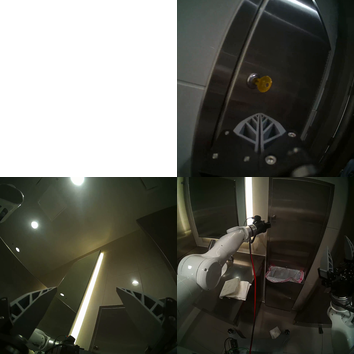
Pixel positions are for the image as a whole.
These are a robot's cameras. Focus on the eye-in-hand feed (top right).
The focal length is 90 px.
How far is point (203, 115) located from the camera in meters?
0.097

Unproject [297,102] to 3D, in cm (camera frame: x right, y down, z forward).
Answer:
(9.1, 4.0, 26.2)

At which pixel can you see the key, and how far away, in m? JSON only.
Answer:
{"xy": [263, 84], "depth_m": 0.112}

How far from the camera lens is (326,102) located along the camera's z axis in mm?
1099

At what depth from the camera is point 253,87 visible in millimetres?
134

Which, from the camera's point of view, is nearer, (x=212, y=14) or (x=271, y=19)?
(x=212, y=14)

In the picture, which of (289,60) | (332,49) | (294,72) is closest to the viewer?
(289,60)

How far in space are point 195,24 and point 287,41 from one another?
142 mm

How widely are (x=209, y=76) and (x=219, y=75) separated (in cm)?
1.2

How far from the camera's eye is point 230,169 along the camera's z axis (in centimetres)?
4.3

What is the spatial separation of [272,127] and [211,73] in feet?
0.285

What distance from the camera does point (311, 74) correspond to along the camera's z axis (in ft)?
0.924

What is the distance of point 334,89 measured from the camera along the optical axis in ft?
3.553

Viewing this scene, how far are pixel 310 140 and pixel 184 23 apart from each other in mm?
1417

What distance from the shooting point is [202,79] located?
0.091m

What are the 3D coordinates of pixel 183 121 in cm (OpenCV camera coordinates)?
(-9.1, 3.7, 8.5)

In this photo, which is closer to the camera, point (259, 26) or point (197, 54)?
point (197, 54)

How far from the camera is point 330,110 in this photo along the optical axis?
105.0 cm
